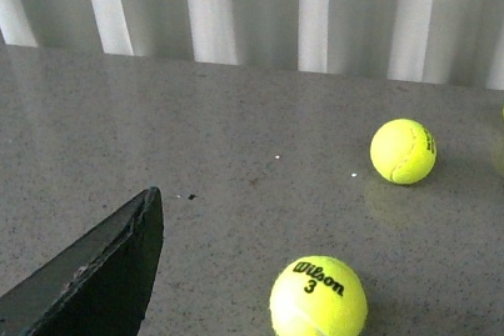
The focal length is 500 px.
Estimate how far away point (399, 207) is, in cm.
49.1
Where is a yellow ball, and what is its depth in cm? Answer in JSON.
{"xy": [319, 304], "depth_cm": 32.4}
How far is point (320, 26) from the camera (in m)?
0.690
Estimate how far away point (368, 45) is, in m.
0.702
